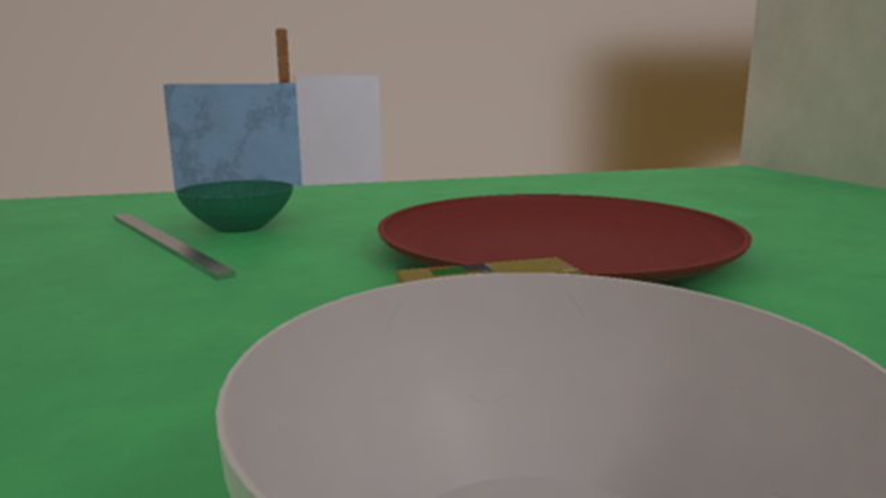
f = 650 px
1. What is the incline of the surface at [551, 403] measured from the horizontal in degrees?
56
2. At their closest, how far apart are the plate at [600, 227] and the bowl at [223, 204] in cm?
8.1
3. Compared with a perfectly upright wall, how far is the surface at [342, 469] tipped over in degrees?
37
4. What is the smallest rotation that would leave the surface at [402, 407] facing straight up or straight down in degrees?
57
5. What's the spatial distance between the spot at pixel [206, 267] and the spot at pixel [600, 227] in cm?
27.2
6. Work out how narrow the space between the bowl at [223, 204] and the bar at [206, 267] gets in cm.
2.3
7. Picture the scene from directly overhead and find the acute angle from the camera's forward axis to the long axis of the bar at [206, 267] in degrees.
40
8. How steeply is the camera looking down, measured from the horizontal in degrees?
14
